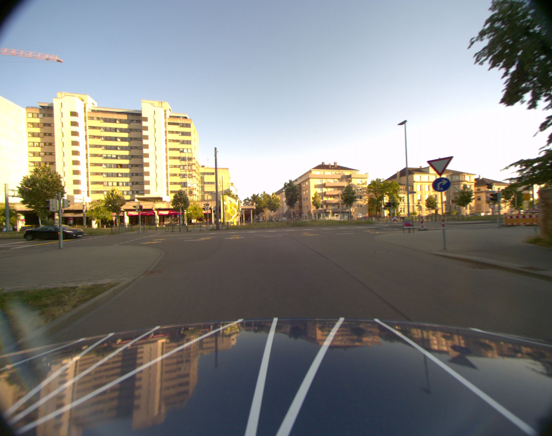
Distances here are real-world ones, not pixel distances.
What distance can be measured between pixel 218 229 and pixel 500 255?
22040 millimetres

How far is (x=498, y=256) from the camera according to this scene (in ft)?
22.2

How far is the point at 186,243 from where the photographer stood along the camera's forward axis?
13.6m

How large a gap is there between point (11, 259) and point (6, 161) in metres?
71.8

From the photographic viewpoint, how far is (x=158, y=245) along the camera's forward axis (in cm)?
1319

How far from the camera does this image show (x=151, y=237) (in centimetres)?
1796

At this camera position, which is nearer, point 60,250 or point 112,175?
point 60,250

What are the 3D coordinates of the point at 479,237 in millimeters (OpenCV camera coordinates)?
(11643, 1124, 11199)

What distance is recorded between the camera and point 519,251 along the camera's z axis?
24.0 feet

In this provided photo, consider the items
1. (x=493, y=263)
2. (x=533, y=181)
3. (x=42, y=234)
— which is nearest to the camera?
(x=493, y=263)

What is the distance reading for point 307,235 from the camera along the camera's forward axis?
1557cm

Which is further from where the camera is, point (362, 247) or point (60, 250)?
point (60, 250)

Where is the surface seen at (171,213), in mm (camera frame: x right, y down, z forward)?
(-27918, -1303, 52578)

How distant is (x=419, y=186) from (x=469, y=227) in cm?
6231

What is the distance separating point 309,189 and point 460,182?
5865 cm

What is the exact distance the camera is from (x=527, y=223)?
17.3 metres

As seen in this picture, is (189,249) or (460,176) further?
(460,176)

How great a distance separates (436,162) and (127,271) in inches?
484

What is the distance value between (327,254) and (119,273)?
24.8ft

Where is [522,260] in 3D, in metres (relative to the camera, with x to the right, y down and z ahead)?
(7.61, 1.32, 6.02)

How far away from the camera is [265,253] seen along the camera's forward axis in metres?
8.93

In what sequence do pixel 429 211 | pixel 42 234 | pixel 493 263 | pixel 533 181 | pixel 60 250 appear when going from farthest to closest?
pixel 429 211 → pixel 42 234 → pixel 60 250 → pixel 533 181 → pixel 493 263

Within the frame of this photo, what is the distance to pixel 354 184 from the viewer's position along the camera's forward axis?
64.3 meters
